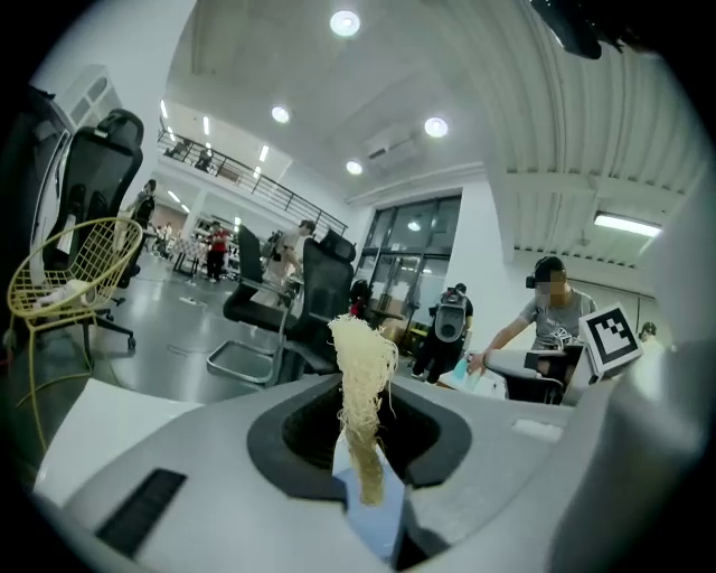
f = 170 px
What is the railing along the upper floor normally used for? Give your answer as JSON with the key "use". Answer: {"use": "stopping people from falling off the edge"}
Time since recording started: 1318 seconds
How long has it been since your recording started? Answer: It has been 1318 seconds since the recording started.
The point at (391,260): less than 300 centimetres from camera? (yes/no) Answer: no
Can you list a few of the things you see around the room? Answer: Black office chairs, yellow wire chair, ceiling lights, windows
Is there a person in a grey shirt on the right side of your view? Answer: Yes, there is.
Find how much deeper the point at (440,249) is than the point at (509,250) in this image. A rough figure will do. Don't use digits. Answer: one hundred forty-seven centimetres
